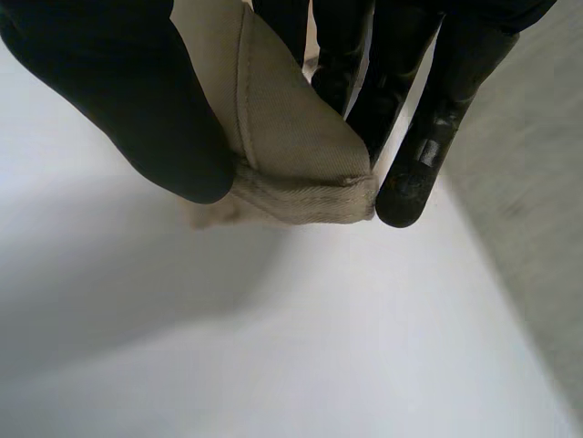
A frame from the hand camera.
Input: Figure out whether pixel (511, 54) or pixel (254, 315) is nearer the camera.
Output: Pixel (254, 315)
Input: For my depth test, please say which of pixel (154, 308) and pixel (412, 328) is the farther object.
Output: Pixel (412, 328)
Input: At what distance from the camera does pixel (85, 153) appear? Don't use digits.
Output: Thirty-two centimetres
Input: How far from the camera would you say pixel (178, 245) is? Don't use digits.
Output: Thirty-four centimetres
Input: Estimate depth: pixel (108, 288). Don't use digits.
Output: Thirty centimetres
